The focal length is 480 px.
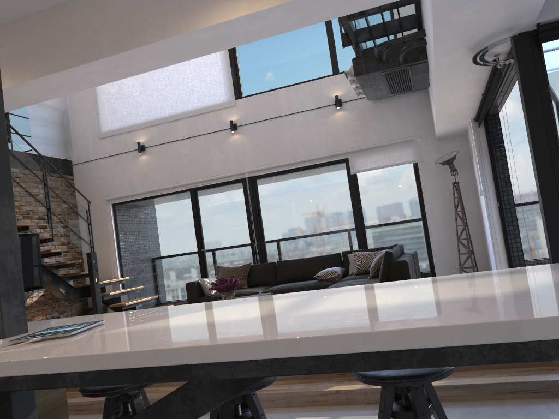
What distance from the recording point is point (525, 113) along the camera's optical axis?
3185mm

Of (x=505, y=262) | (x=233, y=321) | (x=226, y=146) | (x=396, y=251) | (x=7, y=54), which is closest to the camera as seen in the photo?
(x=233, y=321)

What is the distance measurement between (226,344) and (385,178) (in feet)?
21.0

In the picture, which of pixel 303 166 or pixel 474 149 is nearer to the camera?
pixel 474 149

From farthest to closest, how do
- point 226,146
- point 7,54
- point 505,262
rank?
point 226,146, point 505,262, point 7,54

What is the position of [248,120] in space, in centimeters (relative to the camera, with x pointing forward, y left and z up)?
(765, 49, 153)

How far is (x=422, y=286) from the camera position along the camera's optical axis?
136cm

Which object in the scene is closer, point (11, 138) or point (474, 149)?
point (474, 149)

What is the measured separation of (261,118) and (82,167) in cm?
346

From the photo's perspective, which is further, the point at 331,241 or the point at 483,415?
the point at 331,241

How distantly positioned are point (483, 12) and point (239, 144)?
5.22 meters

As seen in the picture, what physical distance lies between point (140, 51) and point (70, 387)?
8.18 ft

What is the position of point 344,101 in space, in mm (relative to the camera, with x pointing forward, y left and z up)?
(7172, -967, 1716)

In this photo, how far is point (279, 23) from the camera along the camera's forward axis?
9.65ft

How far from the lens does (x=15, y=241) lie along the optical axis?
64.9 inches

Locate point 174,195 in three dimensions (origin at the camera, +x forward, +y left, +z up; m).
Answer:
(8.11, 1.76, 0.37)

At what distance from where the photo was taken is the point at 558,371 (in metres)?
2.92

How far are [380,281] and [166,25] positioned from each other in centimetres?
310

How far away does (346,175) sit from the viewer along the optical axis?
7.23 meters

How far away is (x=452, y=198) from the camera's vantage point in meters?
6.68

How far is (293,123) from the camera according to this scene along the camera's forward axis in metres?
7.42

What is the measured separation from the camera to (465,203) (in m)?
6.63

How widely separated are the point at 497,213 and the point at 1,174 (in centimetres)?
525
